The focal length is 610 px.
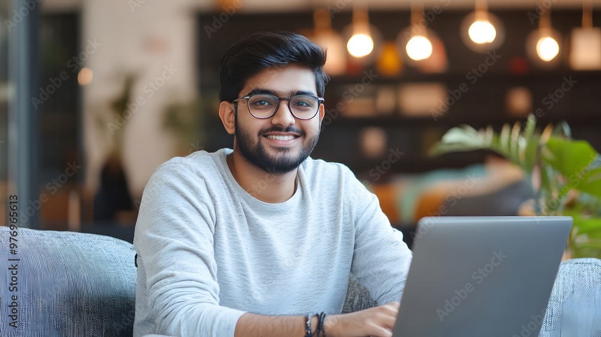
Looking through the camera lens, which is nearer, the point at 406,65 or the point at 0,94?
the point at 0,94

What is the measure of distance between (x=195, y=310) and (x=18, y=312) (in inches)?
15.4

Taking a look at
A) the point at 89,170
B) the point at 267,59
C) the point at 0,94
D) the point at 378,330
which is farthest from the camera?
the point at 89,170

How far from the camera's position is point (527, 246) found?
3.54ft

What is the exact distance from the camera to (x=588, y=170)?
90.7 inches

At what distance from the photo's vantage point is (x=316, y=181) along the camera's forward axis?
5.35 feet

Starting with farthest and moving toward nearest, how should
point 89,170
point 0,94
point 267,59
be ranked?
point 89,170
point 0,94
point 267,59

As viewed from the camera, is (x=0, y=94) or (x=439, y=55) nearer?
(x=0, y=94)

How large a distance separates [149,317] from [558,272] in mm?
952

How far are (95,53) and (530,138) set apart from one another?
13.1ft

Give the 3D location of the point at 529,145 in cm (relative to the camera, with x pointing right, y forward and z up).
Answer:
(97, 259, 10)

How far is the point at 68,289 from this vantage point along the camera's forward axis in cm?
134

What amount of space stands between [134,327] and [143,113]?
4269mm

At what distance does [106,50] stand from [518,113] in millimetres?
3727

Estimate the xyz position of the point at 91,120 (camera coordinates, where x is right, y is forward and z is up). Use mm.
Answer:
(-1810, 5305, 413)

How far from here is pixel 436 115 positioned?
5547 millimetres

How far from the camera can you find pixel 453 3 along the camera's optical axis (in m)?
5.61

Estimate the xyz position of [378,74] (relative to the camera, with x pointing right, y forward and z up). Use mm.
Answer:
(705, 5516, 845)

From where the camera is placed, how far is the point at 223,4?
17.8ft

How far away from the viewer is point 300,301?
1462mm

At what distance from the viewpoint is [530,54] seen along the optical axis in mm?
5586

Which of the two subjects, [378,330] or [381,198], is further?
[381,198]

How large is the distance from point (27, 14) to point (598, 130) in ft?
15.9
